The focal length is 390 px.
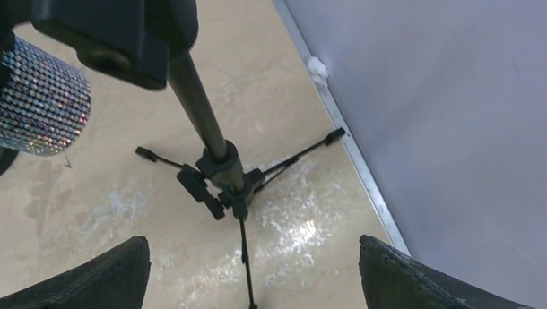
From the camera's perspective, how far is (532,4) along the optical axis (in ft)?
0.549

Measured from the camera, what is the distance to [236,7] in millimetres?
426

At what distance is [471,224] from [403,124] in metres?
0.086

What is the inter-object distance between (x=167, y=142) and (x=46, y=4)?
1.093 feet

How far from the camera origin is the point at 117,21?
0.066 metres

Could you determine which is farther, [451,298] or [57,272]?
[57,272]

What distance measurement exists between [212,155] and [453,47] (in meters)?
0.143

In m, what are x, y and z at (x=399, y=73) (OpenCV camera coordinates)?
(0.088, -0.056, 0.280)

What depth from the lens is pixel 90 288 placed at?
92 mm

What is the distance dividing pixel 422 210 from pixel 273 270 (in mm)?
139

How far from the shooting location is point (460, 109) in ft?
0.757

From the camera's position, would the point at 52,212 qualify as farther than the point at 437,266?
Yes

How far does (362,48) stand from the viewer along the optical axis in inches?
12.65

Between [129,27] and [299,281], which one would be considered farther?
[299,281]

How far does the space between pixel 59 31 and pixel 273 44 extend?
0.368m

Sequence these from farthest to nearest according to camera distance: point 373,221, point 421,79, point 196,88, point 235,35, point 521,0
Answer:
point 235,35 > point 373,221 > point 421,79 > point 521,0 > point 196,88

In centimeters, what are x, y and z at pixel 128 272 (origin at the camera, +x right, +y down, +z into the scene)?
(-4.6, 3.8, 12.0)

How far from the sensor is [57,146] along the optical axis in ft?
0.455

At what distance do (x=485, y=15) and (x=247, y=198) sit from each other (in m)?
0.193

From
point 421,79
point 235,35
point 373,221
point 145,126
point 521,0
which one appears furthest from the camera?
point 235,35

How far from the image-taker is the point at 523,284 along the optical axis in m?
0.235

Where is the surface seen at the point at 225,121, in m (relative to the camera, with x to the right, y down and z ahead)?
(-0.048, -0.033, 0.389)

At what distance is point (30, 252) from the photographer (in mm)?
353
